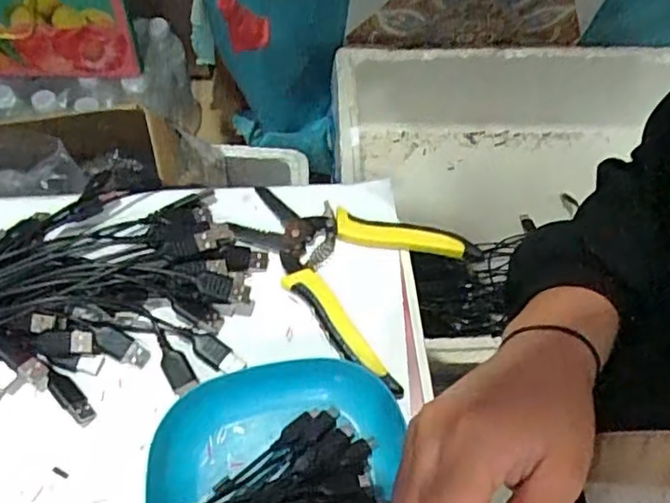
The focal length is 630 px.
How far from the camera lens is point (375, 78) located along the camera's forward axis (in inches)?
33.62

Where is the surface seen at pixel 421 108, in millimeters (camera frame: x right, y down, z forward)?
(124, -204, 905)

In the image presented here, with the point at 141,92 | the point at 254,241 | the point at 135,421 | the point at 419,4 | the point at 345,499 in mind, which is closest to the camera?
the point at 345,499

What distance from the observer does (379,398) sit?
0.369 meters

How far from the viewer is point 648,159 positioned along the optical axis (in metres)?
0.389

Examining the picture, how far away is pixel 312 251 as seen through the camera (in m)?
0.429

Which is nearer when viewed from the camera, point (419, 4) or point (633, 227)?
point (633, 227)

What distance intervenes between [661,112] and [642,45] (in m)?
0.541

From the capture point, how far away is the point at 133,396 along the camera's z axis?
1.245 ft

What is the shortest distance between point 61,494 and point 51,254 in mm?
139

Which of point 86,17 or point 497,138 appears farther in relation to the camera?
point 497,138

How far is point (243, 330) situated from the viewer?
0.411m

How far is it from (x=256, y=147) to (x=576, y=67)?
1.474 ft

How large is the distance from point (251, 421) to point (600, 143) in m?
0.787

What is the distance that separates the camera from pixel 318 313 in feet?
1.328

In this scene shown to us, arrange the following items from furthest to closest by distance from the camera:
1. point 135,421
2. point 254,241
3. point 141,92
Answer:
point 141,92 → point 254,241 → point 135,421

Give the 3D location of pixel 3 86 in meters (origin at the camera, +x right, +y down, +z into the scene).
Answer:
(-0.442, -0.220, 0.843)

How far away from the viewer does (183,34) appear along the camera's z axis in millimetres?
1019

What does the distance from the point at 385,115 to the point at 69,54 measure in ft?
1.405

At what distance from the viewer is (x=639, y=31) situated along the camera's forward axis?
81.4cm

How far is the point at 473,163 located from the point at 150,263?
0.636 m

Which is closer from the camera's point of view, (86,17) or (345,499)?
(345,499)

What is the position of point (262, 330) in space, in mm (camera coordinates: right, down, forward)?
(-47, 51, 409)
